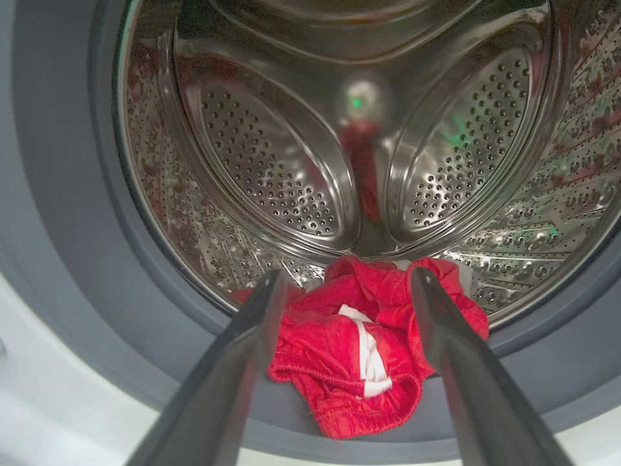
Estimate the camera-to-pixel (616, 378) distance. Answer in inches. 5.7 inches
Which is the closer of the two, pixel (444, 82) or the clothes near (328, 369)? the clothes near (328, 369)
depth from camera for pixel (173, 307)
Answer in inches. 7.7 inches
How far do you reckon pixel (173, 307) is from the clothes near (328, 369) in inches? 4.3 inches
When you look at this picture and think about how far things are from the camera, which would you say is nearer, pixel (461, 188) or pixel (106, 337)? pixel (106, 337)
